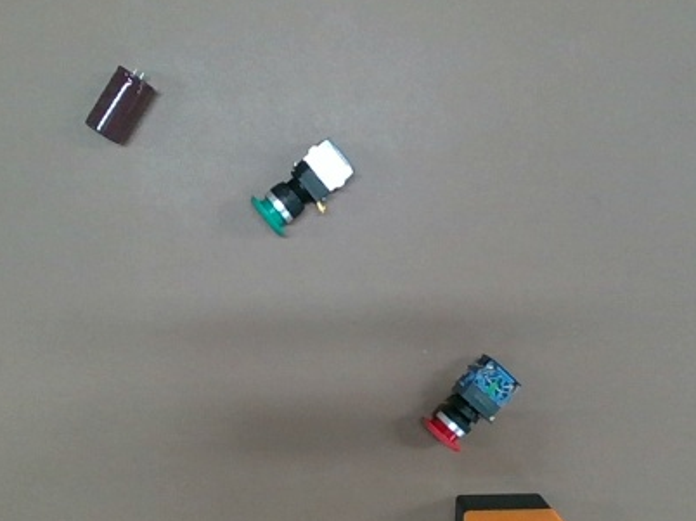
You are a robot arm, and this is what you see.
i wonder if the glossy maroon cylindrical capacitor located at 127,96 is wider than 6.5 centimeters
A: No
B: Yes
A

